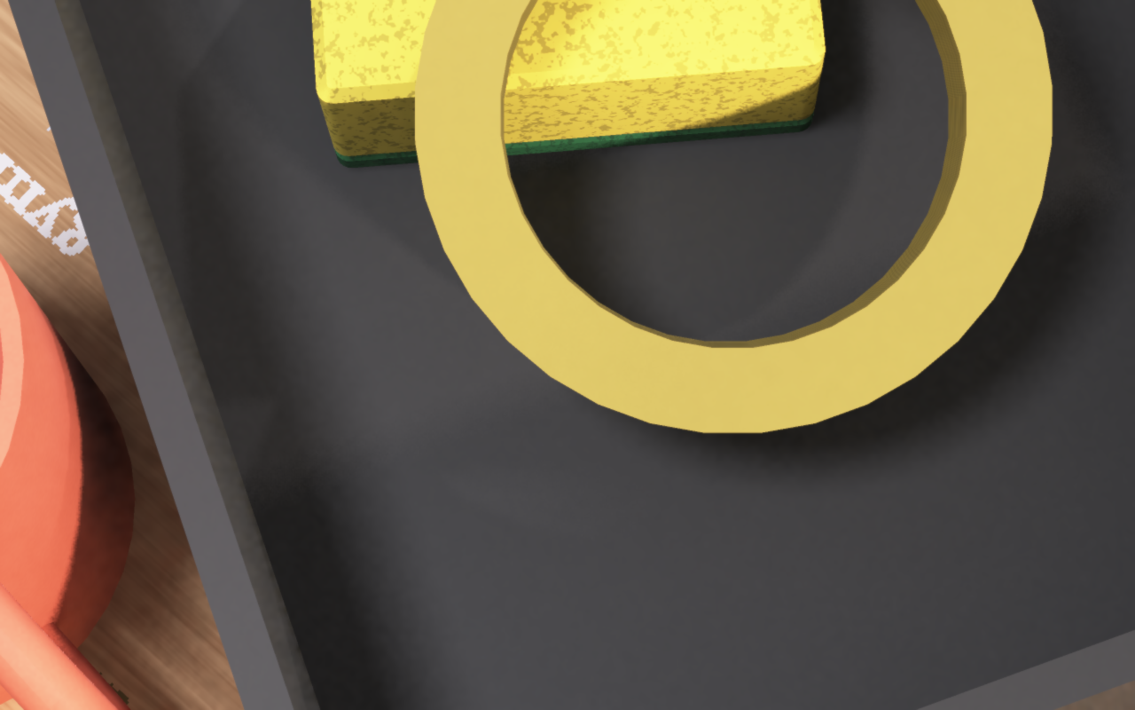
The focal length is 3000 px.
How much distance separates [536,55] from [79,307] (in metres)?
0.100

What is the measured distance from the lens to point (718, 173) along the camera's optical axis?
1.794ft

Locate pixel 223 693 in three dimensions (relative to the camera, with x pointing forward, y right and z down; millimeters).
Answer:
(528, -61, 60)

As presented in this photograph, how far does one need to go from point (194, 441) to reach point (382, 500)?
76mm

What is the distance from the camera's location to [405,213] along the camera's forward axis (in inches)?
21.50

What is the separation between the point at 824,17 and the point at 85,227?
154 millimetres

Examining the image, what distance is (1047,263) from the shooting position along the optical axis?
0.541 metres

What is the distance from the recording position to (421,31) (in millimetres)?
513

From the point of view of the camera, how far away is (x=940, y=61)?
551 millimetres

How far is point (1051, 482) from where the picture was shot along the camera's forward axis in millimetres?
532

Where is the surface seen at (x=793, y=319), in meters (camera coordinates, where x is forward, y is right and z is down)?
(0.540, 0.041, -0.006)

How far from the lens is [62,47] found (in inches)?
18.85

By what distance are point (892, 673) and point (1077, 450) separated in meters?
0.052

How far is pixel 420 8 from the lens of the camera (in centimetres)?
51.4

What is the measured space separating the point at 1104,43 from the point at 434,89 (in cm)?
13.7

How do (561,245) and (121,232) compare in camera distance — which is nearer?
(121,232)

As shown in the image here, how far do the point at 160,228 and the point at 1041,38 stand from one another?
16.5cm

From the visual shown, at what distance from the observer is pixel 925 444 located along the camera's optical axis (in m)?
0.534

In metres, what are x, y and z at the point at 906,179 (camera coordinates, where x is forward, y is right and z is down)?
(0.546, 0.062, -0.032)
